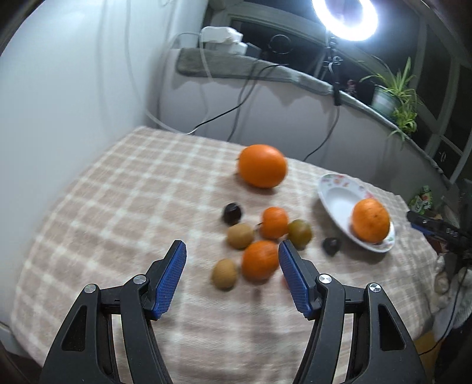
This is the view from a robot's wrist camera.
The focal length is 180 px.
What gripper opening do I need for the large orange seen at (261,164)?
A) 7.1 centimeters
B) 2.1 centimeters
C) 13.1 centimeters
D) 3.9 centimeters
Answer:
A)
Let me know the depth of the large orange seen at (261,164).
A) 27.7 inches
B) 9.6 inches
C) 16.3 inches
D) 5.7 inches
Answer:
B)
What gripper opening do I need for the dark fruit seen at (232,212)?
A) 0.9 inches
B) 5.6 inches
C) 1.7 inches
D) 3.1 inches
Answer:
A)
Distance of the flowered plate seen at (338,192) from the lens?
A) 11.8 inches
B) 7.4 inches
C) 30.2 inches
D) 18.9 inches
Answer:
A)
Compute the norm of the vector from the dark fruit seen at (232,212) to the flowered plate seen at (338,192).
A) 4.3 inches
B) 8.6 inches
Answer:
B)
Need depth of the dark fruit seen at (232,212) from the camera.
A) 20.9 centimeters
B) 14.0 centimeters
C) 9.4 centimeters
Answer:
A)
